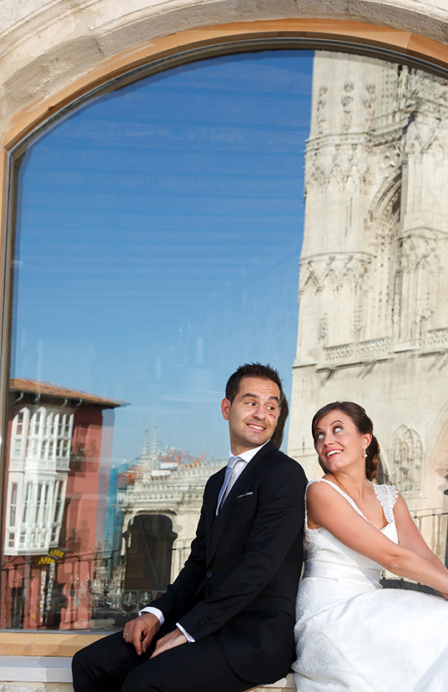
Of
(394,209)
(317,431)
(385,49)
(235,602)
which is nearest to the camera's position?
(235,602)

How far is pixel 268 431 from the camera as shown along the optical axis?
8.88ft

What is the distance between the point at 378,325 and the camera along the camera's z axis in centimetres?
379

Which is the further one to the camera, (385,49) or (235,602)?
(385,49)

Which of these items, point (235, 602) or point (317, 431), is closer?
point (235, 602)

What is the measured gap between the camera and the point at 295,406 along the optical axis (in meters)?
3.73

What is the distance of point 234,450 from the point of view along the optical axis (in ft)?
8.97

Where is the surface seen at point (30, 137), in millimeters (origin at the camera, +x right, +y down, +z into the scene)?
(-850, -911, 3413)

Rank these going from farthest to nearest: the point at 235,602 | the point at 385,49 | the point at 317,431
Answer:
the point at 385,49
the point at 317,431
the point at 235,602

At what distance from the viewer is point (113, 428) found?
3459 mm

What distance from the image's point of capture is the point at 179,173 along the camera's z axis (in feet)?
12.2

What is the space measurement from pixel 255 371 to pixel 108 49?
5.00 feet

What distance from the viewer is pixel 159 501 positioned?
341 cm

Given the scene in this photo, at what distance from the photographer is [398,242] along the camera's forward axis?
3.79 metres

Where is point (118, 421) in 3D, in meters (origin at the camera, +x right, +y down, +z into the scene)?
(-0.50, 0.37, 3.47)

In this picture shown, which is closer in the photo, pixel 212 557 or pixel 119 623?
pixel 212 557

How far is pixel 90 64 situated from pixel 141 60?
0.22 m

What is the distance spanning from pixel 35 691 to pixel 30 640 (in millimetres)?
329

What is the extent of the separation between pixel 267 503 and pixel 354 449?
0.46 metres

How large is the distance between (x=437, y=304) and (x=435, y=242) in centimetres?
35

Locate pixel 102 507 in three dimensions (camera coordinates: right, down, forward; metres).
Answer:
(-0.57, 0.76, 3.37)

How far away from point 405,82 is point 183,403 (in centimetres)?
188

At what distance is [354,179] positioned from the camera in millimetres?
3831
